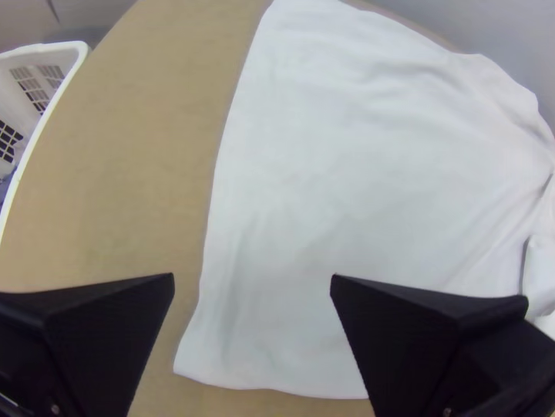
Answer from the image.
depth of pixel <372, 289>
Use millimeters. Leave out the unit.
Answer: 75
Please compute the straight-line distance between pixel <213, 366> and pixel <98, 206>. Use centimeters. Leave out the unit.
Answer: 17.2
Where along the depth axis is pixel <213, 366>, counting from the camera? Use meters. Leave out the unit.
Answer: 0.180
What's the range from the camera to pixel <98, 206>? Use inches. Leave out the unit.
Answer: 7.9
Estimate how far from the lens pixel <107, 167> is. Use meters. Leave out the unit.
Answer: 0.211
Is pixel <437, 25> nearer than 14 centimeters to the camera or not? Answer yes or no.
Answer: No
